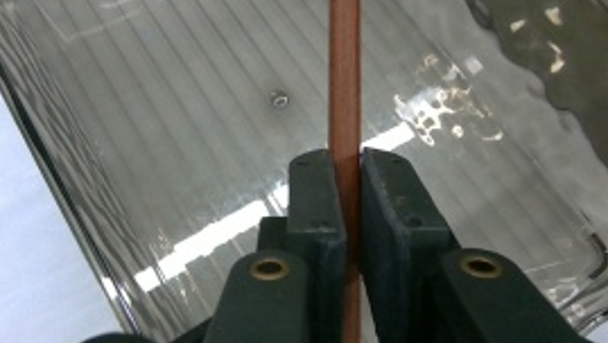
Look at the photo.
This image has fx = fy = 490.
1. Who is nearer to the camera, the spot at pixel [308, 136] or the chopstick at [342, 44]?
the chopstick at [342, 44]
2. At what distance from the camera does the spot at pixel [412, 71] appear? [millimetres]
about 213 mm
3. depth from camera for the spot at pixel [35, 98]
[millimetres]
about 144 mm
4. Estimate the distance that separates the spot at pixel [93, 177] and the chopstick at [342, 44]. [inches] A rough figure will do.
about 5 in
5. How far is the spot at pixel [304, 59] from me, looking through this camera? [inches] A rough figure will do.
about 8 in
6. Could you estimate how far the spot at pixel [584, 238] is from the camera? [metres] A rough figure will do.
about 0.19 m
